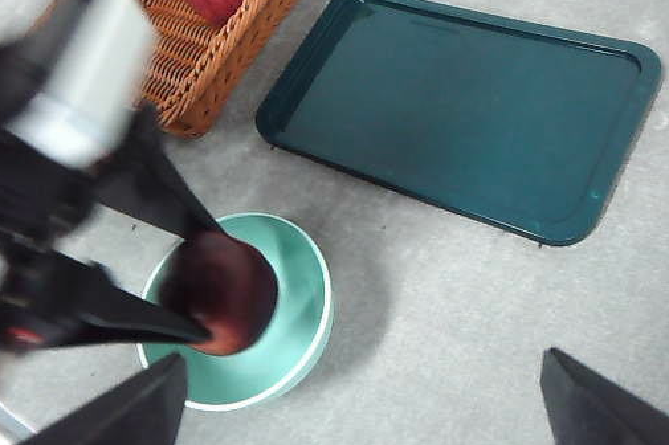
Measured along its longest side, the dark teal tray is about 271 mm.
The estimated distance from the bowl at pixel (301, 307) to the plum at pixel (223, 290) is 90 mm.
